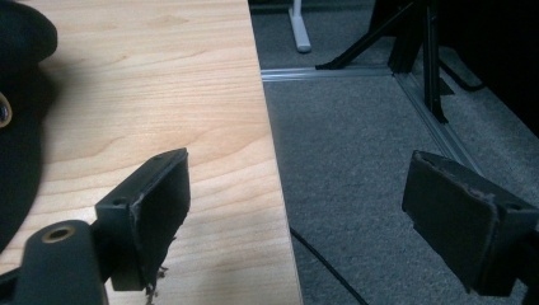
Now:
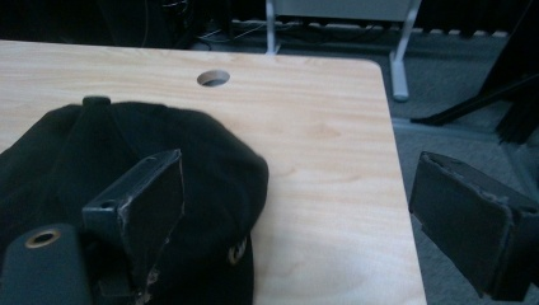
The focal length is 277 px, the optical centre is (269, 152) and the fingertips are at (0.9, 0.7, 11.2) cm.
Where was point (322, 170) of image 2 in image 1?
[161, 52]
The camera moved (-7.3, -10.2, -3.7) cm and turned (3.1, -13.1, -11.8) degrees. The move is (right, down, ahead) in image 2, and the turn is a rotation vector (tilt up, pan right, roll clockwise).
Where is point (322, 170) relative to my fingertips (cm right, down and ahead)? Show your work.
Match in image 1: (161, 52)
Lens distortion: small
With the camera's turn undone = (161, 52) rotated by (-3.1, 13.1, 11.8) degrees = (249, 61)
Parallax in y = 61 - 170 = -109 px
Pixels from centre = 61 - 152 = -91 px
Depth = (focal length * move down - pixels from centre * move ahead) / parallax = (277 * (-10.2) - (-91) * (-3.7)) / (-109) = (-2825.4 - 336.7) / (-109) = -3162.1 / (-109) = 29.0 cm
Right of the camera = (x - centre x) * depth / focal length = (322 - 269) * 29.0 / 277 = 5.5 cm
Down from the camera = (y - centre y) * depth / focal length = (170 - 152) * 29.0 / 277 = 1.9 cm
Offset = (right, down, depth) - fingertips = (5.5, 1.9, 29.0) - (0.9, 0.7, 11.2) = (4.6, 1.2, 17.8) cm
Would closing now pinch that exact spot? no
